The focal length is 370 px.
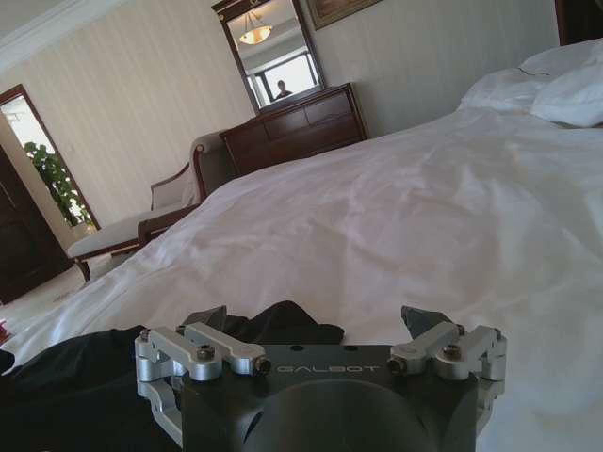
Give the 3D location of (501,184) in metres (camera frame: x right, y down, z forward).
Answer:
(0.298, -0.065, 0.533)

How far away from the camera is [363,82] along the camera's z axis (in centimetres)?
319.4

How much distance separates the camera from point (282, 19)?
3110mm

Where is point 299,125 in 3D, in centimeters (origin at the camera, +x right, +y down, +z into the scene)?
(1.6, -83.1, 297.4)

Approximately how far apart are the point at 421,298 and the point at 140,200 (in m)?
4.186

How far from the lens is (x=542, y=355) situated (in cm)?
23.9

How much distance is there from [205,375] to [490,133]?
847mm

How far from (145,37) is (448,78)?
2.764 metres

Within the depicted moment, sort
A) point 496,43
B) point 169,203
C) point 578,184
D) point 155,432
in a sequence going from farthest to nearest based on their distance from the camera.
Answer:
point 169,203 > point 496,43 > point 578,184 > point 155,432

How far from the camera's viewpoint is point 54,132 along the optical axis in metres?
4.013

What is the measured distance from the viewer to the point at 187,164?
12.344 ft

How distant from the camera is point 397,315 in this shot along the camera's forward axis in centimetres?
35.7

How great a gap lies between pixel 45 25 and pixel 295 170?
12.487 ft

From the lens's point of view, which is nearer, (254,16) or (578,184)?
(578,184)

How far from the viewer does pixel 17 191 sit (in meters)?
4.385

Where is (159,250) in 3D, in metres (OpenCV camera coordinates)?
(-0.362, 0.056, 0.971)

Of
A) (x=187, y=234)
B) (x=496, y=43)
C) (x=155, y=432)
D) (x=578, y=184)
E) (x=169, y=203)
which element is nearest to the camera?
(x=155, y=432)

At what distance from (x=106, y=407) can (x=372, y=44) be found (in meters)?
3.327

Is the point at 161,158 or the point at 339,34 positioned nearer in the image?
the point at 339,34

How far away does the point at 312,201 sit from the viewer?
0.806m

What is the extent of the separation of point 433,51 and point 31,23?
12.332ft

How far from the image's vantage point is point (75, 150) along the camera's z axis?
404.2 centimetres

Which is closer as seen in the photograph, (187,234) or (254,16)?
(187,234)
